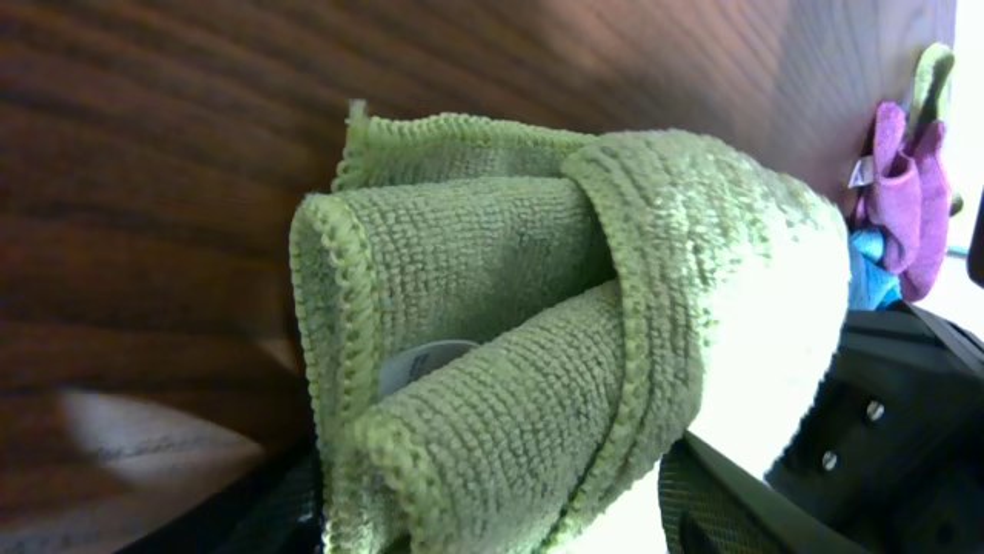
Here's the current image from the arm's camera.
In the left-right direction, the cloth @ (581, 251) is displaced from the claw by 16mm to the right.
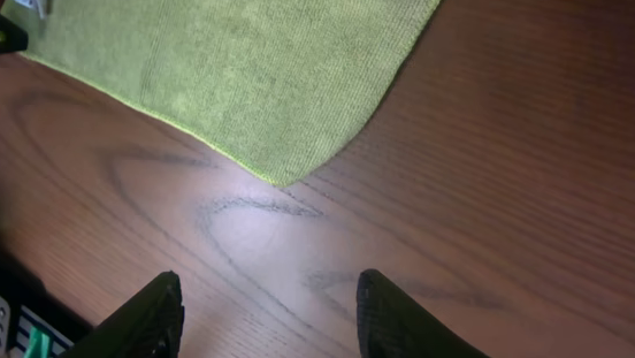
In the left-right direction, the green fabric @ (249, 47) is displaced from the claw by 11mm to the left.
